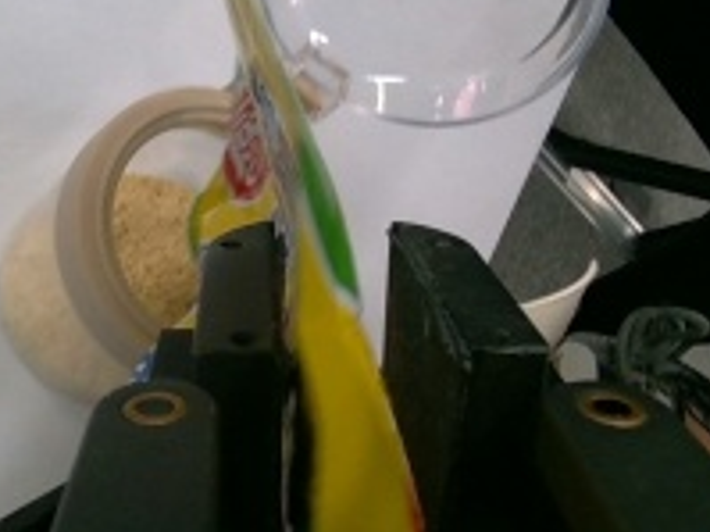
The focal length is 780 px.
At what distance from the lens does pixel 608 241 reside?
1499 millimetres

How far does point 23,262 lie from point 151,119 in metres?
0.091

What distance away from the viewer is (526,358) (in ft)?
0.263

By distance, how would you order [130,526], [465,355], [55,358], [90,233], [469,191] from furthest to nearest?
[469,191]
[55,358]
[90,233]
[465,355]
[130,526]

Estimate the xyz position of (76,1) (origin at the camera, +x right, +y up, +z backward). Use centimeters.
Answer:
(-10.7, 10.1, -28.7)

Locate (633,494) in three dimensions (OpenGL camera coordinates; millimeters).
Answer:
(22, -19, -66)

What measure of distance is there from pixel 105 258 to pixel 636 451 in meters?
0.139

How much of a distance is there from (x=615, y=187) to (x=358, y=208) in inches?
50.23

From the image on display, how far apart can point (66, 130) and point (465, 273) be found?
219 millimetres

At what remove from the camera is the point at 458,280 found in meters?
0.095

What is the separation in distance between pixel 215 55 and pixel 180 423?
273mm

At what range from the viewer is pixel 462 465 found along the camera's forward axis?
0.083m

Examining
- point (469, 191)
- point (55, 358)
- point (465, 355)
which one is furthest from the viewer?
point (469, 191)

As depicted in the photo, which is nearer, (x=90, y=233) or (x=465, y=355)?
(x=465, y=355)

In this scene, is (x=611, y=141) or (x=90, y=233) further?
(x=611, y=141)

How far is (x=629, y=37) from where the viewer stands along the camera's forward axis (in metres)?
1.399

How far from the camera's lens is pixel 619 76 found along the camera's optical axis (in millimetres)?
1597

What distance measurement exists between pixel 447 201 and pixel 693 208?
1.405m

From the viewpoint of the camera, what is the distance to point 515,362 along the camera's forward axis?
80 mm

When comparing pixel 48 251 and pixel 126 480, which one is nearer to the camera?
pixel 126 480

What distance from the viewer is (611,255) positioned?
1.500 metres

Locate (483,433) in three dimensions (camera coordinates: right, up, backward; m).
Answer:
(0.013, -0.017, -0.082)

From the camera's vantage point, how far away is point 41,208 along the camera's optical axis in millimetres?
262
